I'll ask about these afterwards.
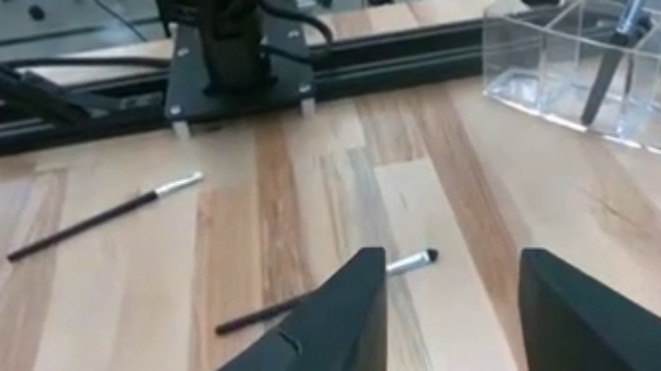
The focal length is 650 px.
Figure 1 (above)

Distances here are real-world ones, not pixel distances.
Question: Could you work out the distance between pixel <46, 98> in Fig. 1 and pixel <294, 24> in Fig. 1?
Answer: About 23.0 centimeters

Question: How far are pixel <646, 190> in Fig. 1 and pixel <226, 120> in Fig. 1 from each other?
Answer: About 33.4 centimeters

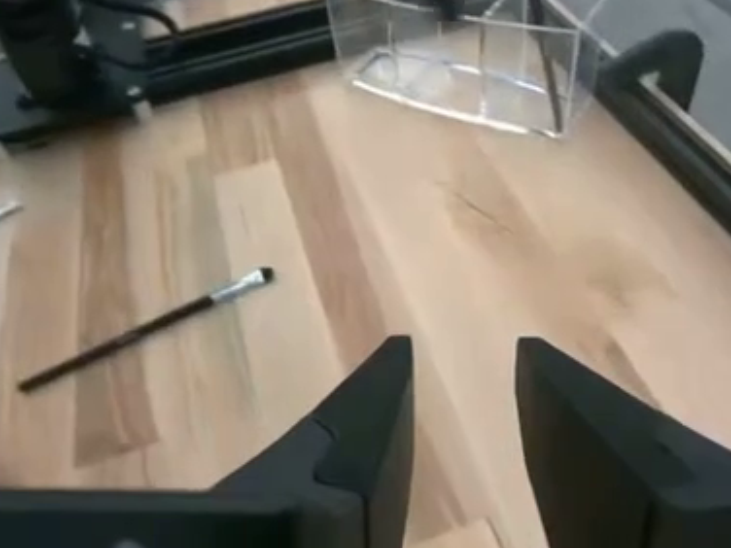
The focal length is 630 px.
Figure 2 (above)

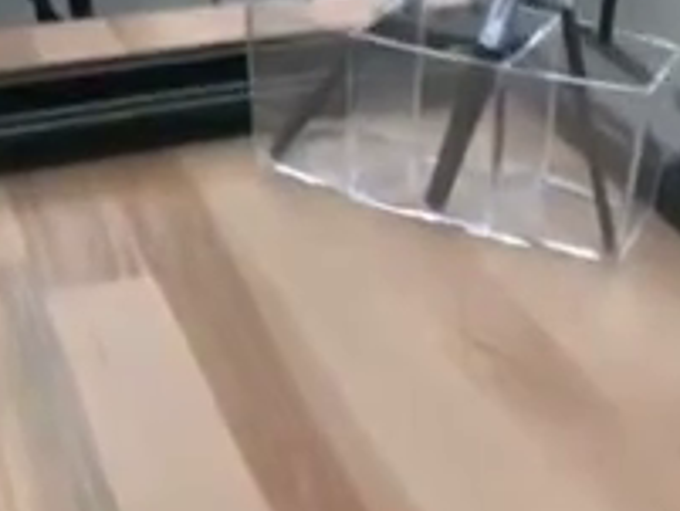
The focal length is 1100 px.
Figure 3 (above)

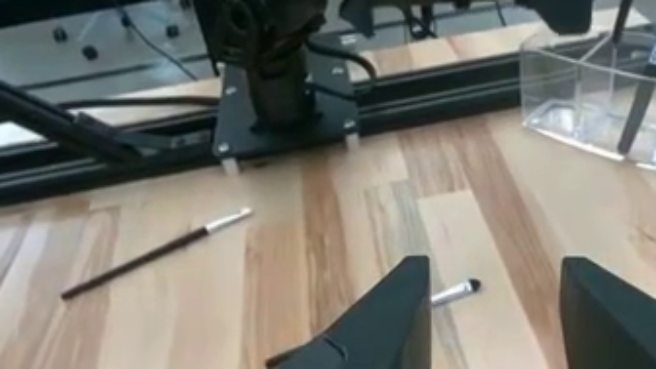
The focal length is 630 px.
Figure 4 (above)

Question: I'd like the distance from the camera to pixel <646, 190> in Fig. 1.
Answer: About 42.5 centimeters

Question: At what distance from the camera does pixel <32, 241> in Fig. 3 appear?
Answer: About 47.4 centimeters

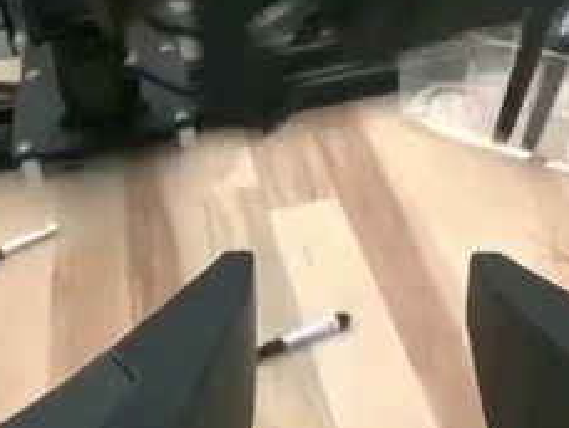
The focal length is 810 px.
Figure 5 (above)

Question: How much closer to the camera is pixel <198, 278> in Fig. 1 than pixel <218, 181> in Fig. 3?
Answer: 9.9 centimeters

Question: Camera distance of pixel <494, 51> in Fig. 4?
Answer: About 65.0 centimeters

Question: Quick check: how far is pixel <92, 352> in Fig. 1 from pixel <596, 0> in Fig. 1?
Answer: About 42.8 centimeters

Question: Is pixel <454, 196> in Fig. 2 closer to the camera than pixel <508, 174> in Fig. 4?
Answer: Yes

